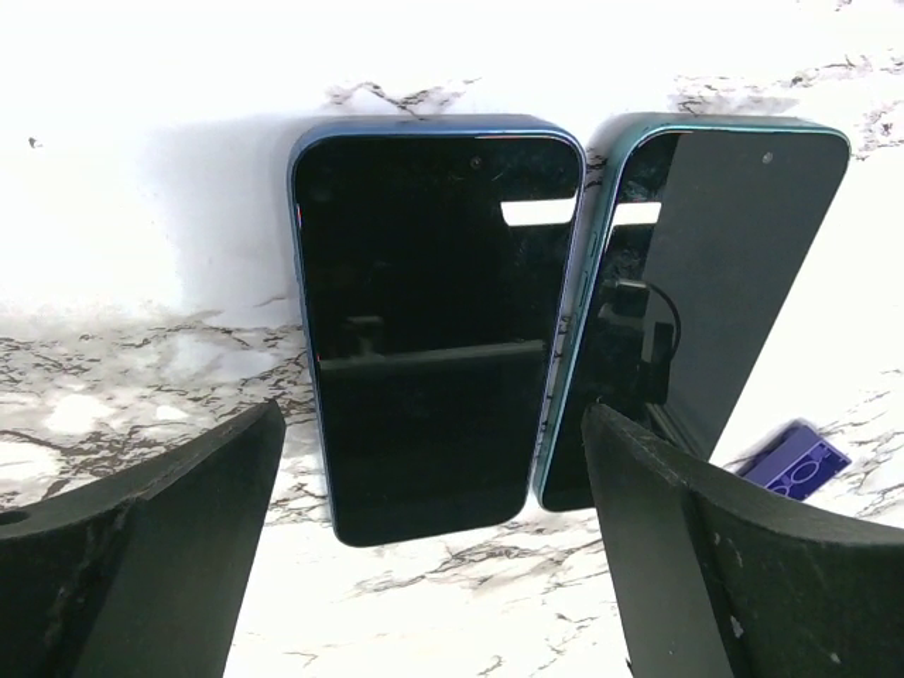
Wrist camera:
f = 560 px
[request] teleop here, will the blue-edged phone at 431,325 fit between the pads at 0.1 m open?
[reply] Yep.
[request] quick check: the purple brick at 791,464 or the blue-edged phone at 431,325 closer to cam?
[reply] The blue-edged phone is closer.
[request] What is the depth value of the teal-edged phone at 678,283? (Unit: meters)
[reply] About 0.16 m.
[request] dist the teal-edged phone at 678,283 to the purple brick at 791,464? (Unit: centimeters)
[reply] The distance is about 12 cm.
